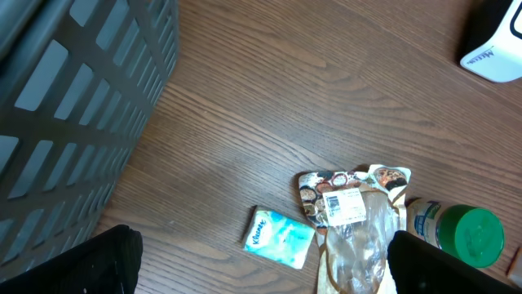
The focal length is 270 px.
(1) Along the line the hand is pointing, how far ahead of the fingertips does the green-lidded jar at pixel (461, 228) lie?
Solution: 15.0 cm
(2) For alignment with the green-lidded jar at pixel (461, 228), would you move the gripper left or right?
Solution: right
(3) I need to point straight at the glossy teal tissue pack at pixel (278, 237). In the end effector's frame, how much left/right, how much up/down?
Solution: right by 2.0 cm, down by 15.8 cm
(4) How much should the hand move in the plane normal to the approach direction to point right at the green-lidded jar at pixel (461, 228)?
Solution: right by 22.0 cm, down by 13.4 cm
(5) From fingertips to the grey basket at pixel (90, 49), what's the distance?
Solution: 11.8 cm
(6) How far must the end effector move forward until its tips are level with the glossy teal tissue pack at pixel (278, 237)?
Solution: 16.1 cm
